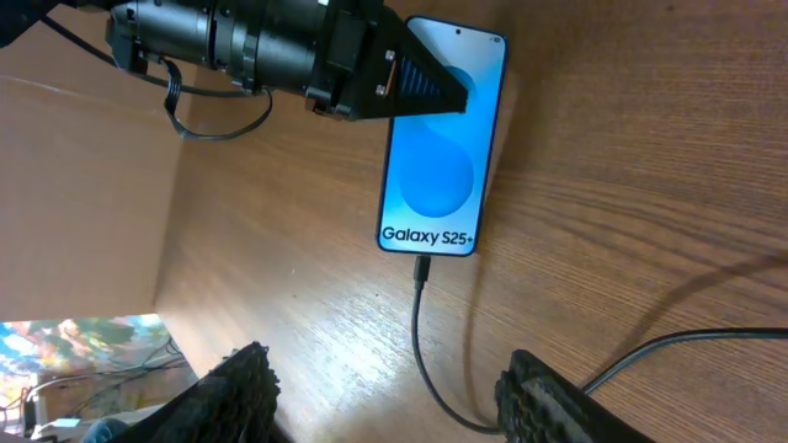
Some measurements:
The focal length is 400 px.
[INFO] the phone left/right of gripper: right
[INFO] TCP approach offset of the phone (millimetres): 191
